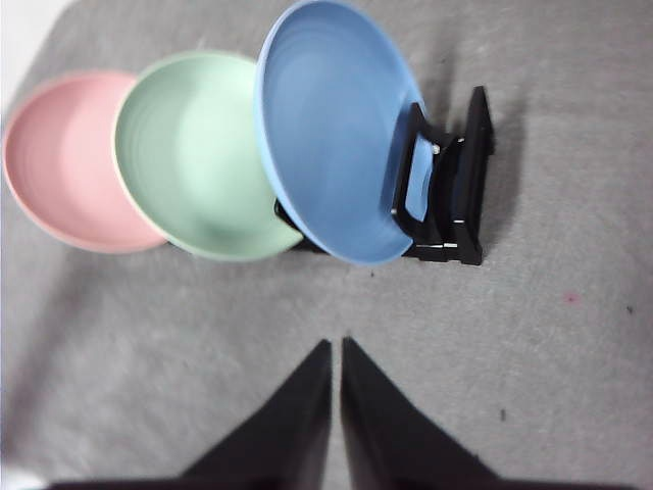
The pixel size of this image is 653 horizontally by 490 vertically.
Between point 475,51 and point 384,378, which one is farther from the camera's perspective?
point 475,51

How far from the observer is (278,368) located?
0.407 m

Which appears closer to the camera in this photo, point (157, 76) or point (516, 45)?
point (157, 76)

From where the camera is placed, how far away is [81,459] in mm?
455

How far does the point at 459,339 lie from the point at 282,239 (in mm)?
175

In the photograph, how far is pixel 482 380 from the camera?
0.343 m

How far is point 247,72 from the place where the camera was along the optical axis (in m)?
0.449

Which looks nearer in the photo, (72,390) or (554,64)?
(554,64)

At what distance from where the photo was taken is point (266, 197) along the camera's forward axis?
1.460 feet

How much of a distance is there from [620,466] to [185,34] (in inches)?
28.87

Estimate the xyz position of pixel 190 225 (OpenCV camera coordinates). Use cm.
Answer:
(-12.5, -1.6, 40.0)

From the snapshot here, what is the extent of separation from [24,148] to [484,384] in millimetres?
492

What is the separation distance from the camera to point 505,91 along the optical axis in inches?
17.12

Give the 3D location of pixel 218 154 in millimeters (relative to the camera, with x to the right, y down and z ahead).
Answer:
(-110, -84, 437)

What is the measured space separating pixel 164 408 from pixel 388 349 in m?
0.225

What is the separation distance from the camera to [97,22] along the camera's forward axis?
2.723 feet

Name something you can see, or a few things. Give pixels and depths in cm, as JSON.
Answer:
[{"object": "blue plate", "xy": [332, 127], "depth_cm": 36.5}]

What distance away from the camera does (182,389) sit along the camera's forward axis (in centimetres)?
43.9
